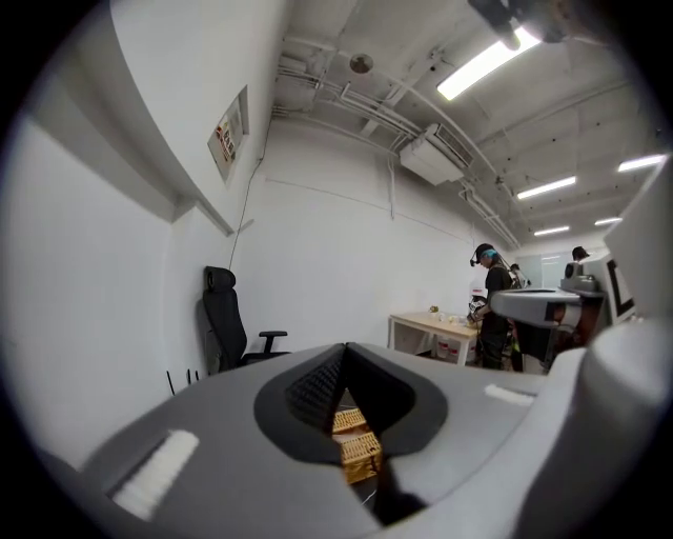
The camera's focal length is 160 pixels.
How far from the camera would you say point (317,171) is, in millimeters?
approx. 1643 mm
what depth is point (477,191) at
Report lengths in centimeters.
approx. 225.1 cm
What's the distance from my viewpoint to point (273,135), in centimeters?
approx. 145.1 cm
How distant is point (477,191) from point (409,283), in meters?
approx. 2.397 m
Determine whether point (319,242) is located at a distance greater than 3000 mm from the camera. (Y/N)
N
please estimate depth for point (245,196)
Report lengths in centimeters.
approx. 129.4 cm
